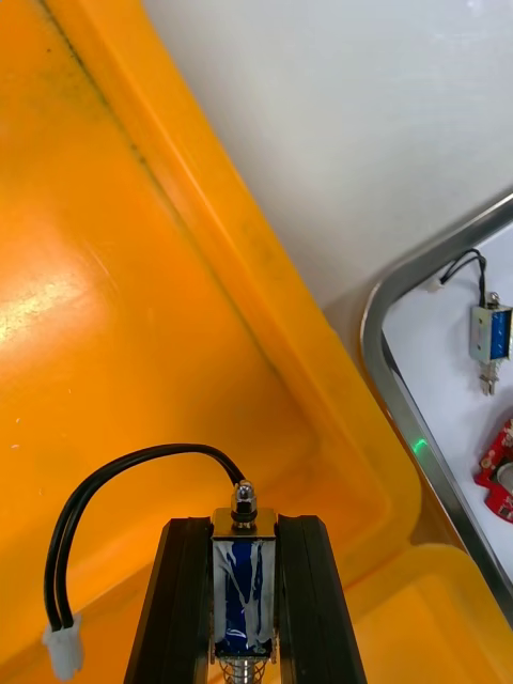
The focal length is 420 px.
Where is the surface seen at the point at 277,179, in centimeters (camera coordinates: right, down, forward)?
(1.5, -7.6, 20.9)

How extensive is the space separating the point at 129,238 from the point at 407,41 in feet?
0.56

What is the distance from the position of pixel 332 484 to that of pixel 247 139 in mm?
172

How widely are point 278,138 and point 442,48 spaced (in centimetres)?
10.0

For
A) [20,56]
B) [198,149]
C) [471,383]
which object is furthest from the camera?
[471,383]

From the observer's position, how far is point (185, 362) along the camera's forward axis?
212mm

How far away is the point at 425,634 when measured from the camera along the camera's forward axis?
0.26m

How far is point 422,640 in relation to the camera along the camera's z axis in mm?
262

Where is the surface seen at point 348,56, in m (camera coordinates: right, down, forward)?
(0.051, -0.137, 0.207)

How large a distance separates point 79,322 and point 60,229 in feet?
0.14

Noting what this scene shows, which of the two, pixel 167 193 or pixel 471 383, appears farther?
pixel 471 383

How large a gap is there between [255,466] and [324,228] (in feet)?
0.43

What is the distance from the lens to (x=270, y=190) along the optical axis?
0.686 feet

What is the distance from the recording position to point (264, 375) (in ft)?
0.72

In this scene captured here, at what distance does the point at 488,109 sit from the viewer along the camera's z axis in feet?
0.73

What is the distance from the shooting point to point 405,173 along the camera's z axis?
219 millimetres

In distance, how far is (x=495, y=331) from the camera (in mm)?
222

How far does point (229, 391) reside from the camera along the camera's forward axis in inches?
8.60

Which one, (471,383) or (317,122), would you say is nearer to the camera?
(317,122)

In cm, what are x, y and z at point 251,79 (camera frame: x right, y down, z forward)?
(0.3, -12.1, 20.0)

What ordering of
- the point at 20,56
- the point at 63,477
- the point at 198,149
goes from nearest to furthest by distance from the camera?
the point at 198,149 → the point at 20,56 → the point at 63,477

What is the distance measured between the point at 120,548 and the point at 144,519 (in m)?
0.02
